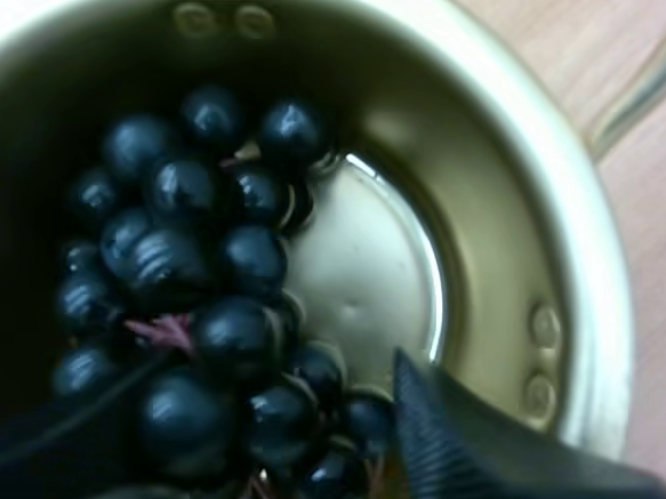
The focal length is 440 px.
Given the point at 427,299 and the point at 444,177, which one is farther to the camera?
the point at 427,299

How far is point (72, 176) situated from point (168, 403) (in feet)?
0.255

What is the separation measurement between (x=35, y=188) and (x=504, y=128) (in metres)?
0.121

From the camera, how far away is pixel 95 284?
0.370 feet

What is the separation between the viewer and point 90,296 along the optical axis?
0.111 m

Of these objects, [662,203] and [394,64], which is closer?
[394,64]

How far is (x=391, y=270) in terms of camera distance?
15.3 centimetres

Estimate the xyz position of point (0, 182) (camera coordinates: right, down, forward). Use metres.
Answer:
(-0.084, -0.017, 0.112)

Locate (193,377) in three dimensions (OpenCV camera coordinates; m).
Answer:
(-0.030, 0.027, 0.095)

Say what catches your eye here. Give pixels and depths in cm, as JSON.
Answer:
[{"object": "pot", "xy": [563, 251], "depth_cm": 8.5}]

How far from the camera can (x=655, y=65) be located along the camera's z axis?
0.159 m

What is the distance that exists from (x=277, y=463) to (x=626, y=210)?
5.69 inches

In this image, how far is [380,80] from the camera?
0.364 ft

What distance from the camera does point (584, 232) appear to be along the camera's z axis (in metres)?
0.083

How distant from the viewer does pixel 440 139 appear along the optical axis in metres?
0.115

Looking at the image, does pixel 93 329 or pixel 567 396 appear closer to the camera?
pixel 567 396

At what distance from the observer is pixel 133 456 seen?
90 millimetres

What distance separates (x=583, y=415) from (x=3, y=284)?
0.145 metres
